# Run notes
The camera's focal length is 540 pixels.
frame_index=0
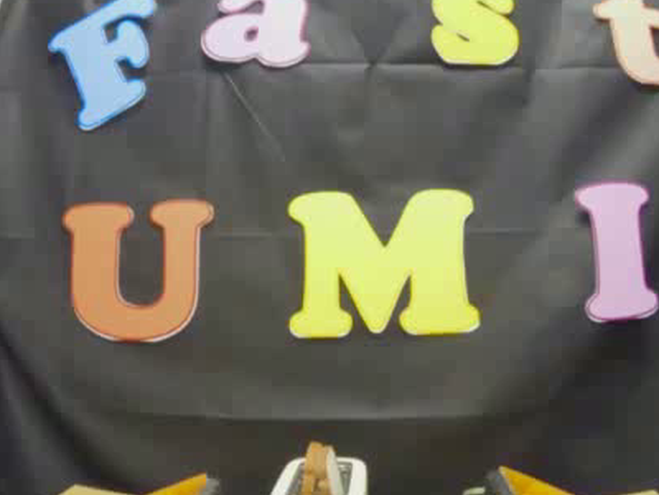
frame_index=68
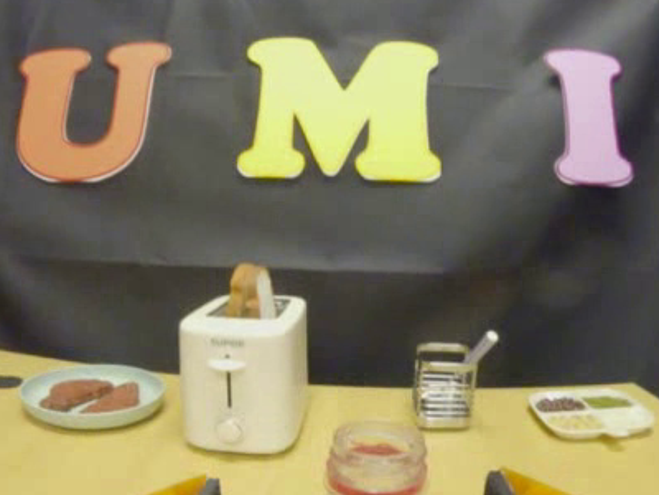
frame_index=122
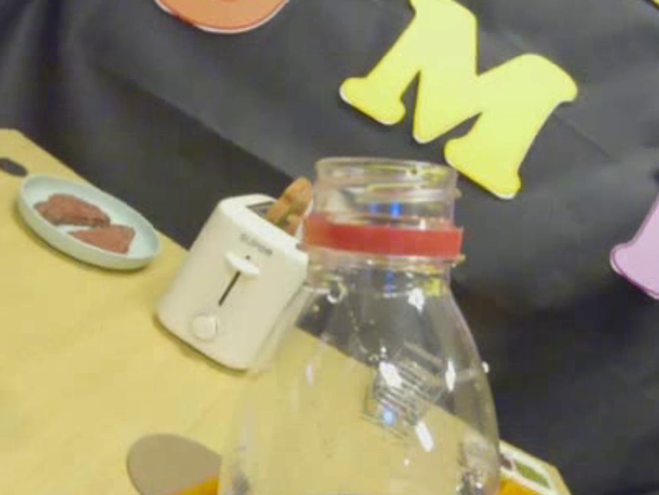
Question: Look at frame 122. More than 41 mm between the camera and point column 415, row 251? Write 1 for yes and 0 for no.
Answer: 1

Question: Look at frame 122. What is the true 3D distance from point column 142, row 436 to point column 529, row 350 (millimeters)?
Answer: Straight line: 718 mm.

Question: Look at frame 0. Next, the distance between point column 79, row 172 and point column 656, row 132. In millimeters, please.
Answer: Looks like 1219 mm.

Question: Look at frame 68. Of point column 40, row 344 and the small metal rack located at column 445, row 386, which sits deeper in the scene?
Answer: Point column 40, row 344 is more distant.

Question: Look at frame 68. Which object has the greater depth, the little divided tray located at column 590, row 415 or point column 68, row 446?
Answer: My answer is the little divided tray located at column 590, row 415.

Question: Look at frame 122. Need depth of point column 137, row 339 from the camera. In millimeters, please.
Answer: 507 mm from the camera.

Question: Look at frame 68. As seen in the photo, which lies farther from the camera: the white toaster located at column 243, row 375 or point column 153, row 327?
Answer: point column 153, row 327

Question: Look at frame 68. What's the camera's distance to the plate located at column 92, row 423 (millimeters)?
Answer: That's 564 mm.

